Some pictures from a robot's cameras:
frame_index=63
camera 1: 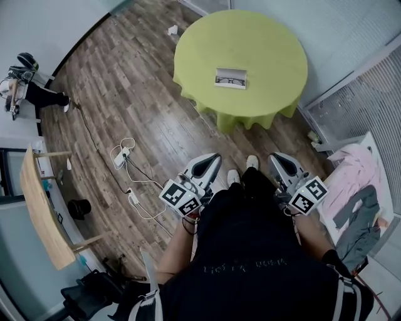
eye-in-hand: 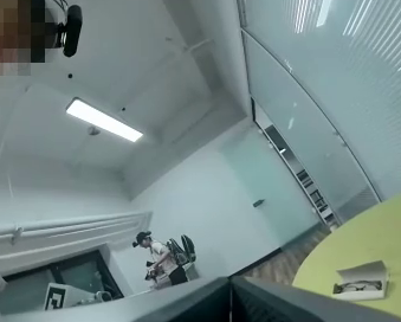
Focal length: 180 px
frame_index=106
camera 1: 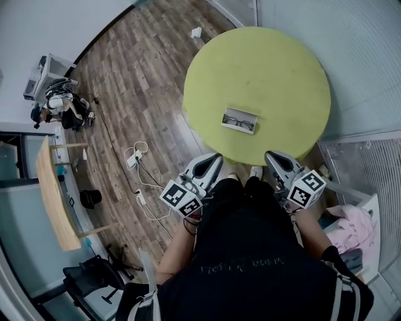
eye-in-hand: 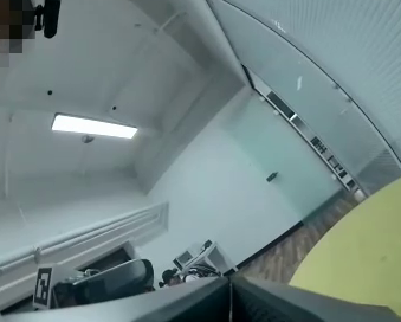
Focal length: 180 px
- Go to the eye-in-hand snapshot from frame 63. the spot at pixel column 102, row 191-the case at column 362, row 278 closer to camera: the case at column 362, row 278
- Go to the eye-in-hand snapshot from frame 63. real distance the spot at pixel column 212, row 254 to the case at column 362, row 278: 305 cm
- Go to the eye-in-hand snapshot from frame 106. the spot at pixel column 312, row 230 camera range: 212 cm
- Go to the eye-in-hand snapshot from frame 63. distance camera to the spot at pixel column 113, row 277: 254 cm
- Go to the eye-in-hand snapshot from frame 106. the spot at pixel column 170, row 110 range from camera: 371 cm
